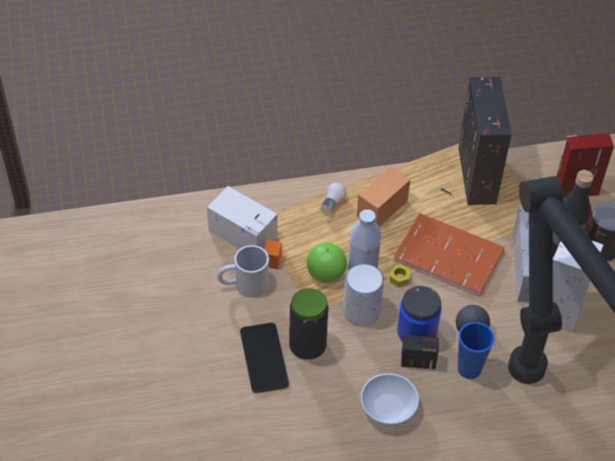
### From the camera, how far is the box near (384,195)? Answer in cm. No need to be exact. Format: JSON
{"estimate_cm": 253}

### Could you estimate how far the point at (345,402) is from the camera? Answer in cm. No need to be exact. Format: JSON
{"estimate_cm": 231}

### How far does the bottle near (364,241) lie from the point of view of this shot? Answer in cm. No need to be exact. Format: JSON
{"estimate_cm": 238}

